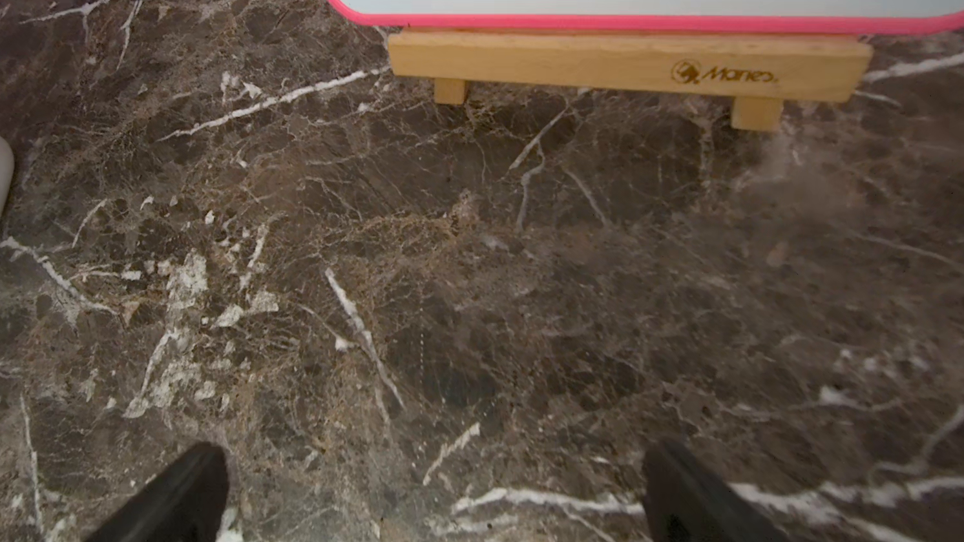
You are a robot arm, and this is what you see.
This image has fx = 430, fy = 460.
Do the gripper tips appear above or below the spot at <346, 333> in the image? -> below
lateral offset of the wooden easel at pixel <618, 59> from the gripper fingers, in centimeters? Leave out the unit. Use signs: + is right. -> 7.9
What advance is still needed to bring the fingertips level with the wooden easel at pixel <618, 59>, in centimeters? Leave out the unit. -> 13.0
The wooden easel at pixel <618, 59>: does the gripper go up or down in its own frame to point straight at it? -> up
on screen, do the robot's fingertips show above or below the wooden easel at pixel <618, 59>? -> below
